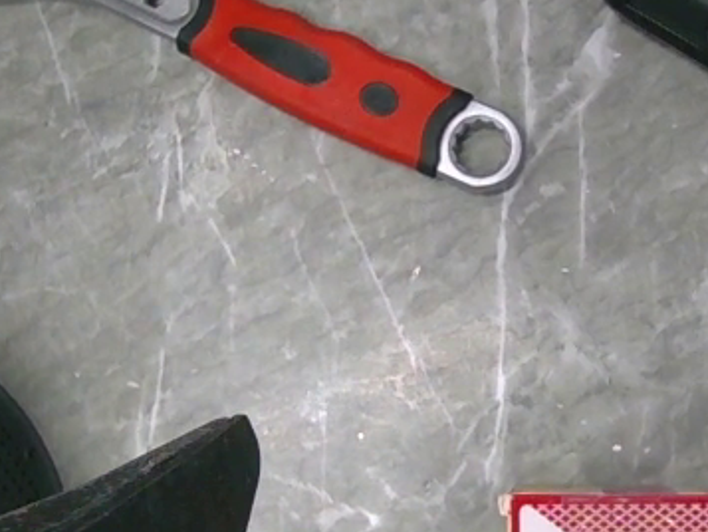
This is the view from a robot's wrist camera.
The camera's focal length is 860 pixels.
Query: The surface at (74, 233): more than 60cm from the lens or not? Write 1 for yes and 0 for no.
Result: 0
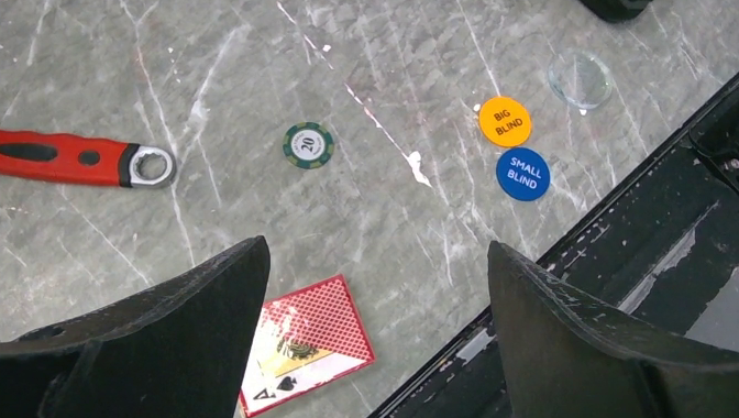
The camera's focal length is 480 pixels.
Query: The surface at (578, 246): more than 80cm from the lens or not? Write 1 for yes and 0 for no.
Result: 0
